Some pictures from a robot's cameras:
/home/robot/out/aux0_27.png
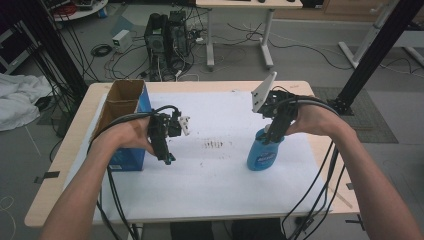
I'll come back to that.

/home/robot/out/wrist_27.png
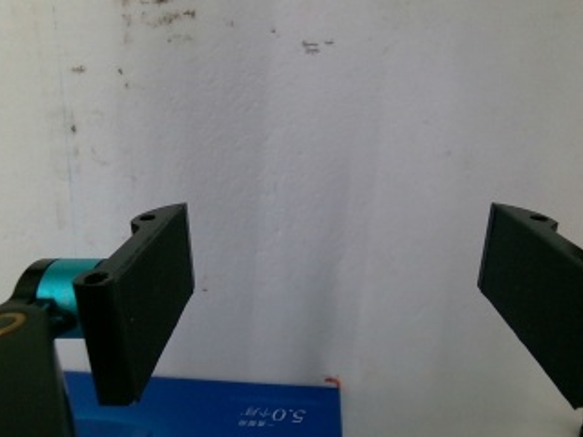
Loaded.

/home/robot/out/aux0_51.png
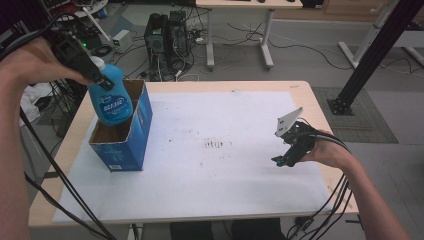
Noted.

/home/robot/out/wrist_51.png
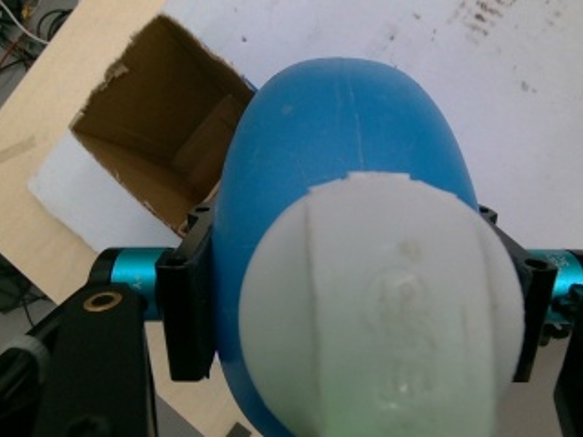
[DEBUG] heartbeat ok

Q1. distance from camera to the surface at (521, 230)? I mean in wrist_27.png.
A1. About 9.0 cm

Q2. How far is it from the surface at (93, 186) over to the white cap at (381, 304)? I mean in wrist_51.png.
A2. About 43.8 cm

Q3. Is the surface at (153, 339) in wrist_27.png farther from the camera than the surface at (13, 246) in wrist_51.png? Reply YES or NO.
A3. NO

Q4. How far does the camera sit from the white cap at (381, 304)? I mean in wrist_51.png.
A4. About 5.5 cm

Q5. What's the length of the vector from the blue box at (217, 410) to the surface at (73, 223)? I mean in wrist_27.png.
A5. About 13.3 cm

